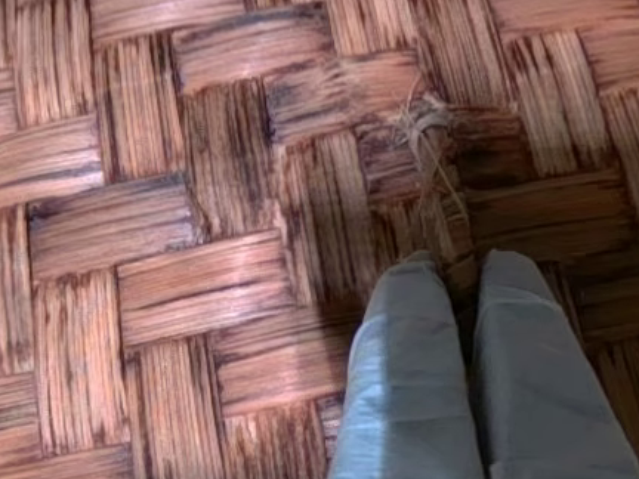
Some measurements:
Input: Length of the straight line joining the surface at (477, 145) and the lid at (17, 198)?
Output: ~79 millimetres.
Input: What is the distance between the camera and the lid at (17, 198)?
Output: ~166 millimetres.
Input: Under 200 millimetres from the camera, the surface at (175, 260)? Answer yes or no.
Output: Yes.
Input: depth of the surface at (340, 231)
Output: ~162 millimetres.
Input: What depth does the camera see the surface at (576, 42) at?
Output: ~170 millimetres.
Input: What is the depth value of the surface at (477, 145)?
Output: ~166 millimetres.
Input: How far off is the surface at (545, 189) from whoever took this picture?
Output: ~163 millimetres.
Input: From the camera, how far is the surface at (478, 5)?
Output: ~173 millimetres.
